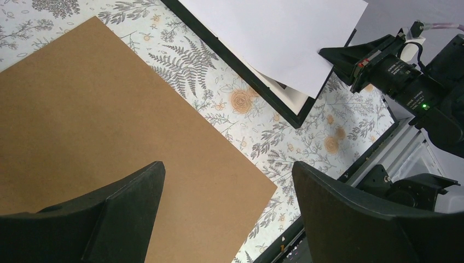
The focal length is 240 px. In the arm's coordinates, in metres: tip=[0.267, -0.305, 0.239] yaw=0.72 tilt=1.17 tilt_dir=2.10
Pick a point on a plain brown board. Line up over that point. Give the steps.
Plain brown board: at (97, 120)
Going straight down, the gripper lands at: (168, 181)
Offset right in the image ≈ -0.103 m
Offset up in the image ≈ 0.080 m
Image right, in the arm's axes = (cos(yaw), sin(yaw)) = (cos(0.72), sin(0.72)) = (0.752, 0.659)
Image up, in the arm's axes = (-sin(yaw), cos(yaw)) = (-0.659, 0.752)
Move = offset right × image right + offset up × image up = -0.103 × (0.752, 0.659) + 0.080 × (-0.659, 0.752) = (-0.130, -0.008) m
Goal = tip + move = (0.267, -0.305) + (-0.130, -0.008) = (0.137, -0.313) m
Length of the move = √((-0.130)² + (-0.008)²) = 0.130 m
Lined up to begin with (within 0.02 m)? 0.130 ≥ 0.02, so no
